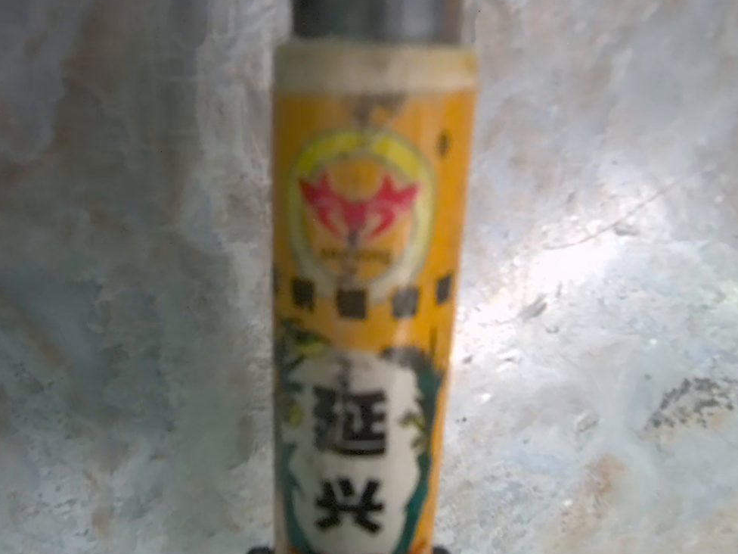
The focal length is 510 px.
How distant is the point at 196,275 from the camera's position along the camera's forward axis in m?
0.099

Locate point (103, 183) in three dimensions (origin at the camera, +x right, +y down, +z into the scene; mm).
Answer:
(-49, -16, 90)

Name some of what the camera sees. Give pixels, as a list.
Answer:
- held sickle (369, 324)

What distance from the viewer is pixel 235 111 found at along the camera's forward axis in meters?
0.090

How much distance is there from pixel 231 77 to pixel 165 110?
1.3cm

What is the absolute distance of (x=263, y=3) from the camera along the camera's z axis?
0.085 m

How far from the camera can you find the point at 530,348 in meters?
0.126

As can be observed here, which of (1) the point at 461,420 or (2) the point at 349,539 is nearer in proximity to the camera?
(2) the point at 349,539

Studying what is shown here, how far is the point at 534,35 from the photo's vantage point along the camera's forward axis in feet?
0.325

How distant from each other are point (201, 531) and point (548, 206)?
0.356 feet

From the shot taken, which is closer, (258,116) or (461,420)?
(258,116)

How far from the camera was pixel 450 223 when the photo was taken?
5.4cm

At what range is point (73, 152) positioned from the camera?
0.287 feet

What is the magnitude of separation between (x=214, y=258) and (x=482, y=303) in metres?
0.060

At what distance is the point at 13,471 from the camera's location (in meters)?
0.108

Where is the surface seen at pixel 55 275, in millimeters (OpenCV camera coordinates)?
(-60, 0, 95)

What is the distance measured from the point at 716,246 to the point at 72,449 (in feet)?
0.509

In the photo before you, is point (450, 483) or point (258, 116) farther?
point (450, 483)
